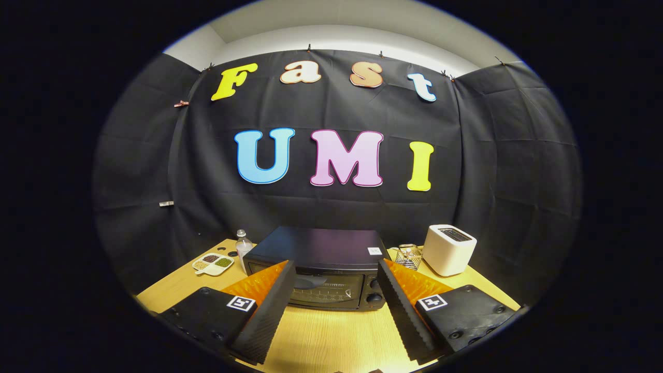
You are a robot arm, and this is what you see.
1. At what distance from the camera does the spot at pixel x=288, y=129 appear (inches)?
29.8 inches
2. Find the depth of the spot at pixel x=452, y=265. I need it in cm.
41.9 centimetres
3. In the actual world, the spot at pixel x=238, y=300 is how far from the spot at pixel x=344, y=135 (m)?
0.830 metres
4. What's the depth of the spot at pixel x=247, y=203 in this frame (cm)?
77.3 centimetres
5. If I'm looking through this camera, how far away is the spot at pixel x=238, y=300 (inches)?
2.4 inches
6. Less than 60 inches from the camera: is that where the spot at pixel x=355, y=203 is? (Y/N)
Y
